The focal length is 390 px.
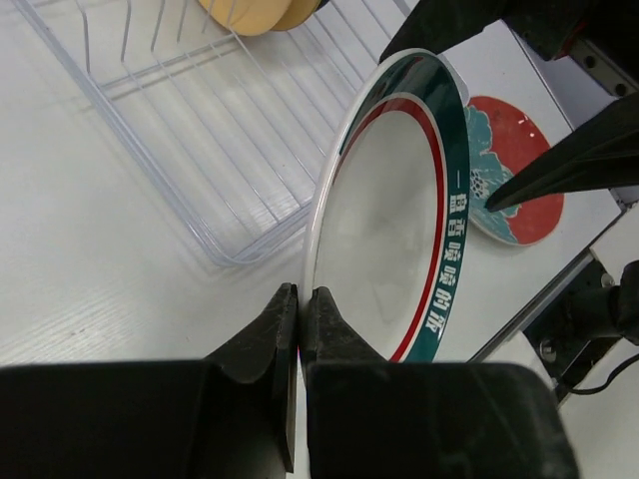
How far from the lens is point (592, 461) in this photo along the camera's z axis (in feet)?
1.59

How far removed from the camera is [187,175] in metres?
0.38

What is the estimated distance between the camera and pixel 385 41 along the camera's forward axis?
524 mm

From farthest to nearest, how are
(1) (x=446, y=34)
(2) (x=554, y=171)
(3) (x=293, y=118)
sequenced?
(3) (x=293, y=118) → (1) (x=446, y=34) → (2) (x=554, y=171)

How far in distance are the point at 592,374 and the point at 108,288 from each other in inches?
23.69

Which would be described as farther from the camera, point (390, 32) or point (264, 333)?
point (390, 32)

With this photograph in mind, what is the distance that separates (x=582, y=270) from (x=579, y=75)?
34.0cm

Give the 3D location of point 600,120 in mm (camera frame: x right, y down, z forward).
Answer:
(100, -45, 139)

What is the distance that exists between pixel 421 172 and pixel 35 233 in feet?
1.00

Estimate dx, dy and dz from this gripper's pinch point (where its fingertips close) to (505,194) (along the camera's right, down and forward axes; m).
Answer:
(0.081, -0.037, 0.009)

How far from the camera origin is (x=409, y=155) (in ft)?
0.72

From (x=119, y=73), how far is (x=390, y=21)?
1.191 feet

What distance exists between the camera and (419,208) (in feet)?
0.79

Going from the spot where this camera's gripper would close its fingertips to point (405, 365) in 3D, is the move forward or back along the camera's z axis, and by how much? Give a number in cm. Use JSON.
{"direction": "back", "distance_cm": 11.6}

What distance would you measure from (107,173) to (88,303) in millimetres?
116

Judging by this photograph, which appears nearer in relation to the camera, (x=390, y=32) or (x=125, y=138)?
(x=125, y=138)

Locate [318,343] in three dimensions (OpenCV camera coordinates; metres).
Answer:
(-0.001, 0.022, 0.086)

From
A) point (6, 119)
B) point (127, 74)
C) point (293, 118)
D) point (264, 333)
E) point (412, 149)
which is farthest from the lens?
point (293, 118)

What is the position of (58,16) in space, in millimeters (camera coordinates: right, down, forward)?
(-248, -215, 364)

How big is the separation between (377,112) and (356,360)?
0.443 feet

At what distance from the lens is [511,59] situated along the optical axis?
0.62 metres

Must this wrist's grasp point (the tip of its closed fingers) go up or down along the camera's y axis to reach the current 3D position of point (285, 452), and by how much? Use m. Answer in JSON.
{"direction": "down", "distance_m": 0.023}

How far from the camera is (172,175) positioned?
0.37 metres

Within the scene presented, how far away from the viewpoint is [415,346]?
248 millimetres

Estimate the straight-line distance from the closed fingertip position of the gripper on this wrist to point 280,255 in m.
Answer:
0.24

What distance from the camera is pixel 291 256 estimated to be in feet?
1.30
